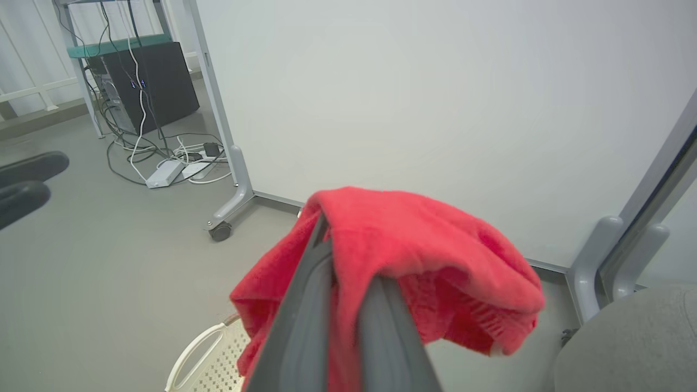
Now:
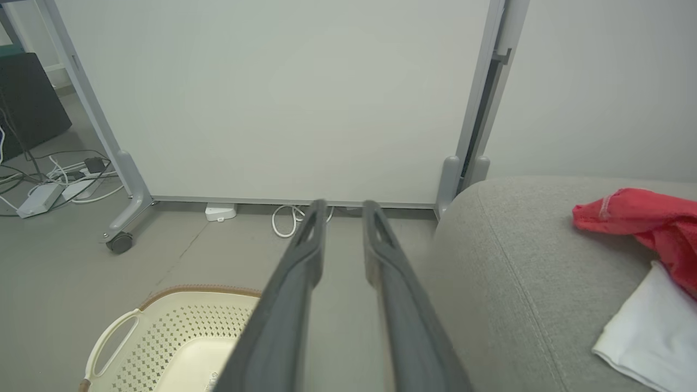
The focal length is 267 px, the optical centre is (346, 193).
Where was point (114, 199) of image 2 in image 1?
[222, 184]
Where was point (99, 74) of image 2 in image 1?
[227, 73]
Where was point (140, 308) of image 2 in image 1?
[226, 323]
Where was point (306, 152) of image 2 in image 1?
[416, 177]
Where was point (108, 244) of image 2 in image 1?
[210, 231]
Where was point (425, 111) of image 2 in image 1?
[588, 154]
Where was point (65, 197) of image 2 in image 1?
[184, 175]
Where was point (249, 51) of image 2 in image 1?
[376, 61]
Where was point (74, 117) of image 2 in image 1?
[202, 101]
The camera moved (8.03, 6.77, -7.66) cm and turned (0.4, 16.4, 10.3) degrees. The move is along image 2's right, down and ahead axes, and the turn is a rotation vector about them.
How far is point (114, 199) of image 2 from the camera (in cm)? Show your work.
Match in image 1: (222, 184)
Lens distortion: small
With the camera's turn undone = (222, 184) rotated by (-0.4, -16.4, -10.3) degrees = (112, 219)
Shift in y = 219 − 199 = 20 px
Pixels from centre = 219 − 193 = 26 px
Depth = (focal length × move down − pixels from centre × move ahead) / shift = (267 × 6.77 − 26 × (-7.66)) / 20 = (1807.59 − (-199.16)) / 20 = 2006.75 / 20 = 100.3 cm
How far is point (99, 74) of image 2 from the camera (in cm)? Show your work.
Match in image 1: (227, 73)
Lens distortion: too large to triangulate
Estimated depth ≈ 65.1 cm
